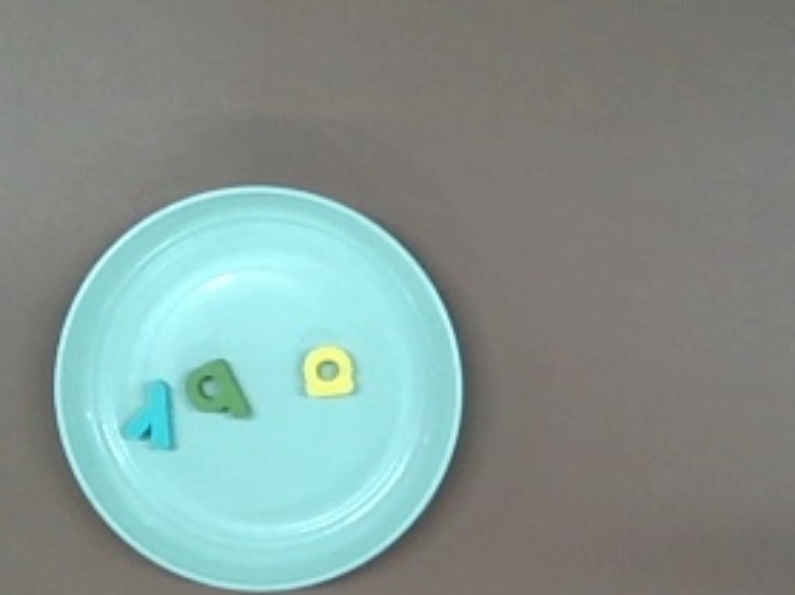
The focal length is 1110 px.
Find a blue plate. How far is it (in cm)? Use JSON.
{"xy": [274, 493], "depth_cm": 56.3}
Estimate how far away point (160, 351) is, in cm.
55.5
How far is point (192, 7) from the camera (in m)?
0.543
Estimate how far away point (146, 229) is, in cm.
53.0
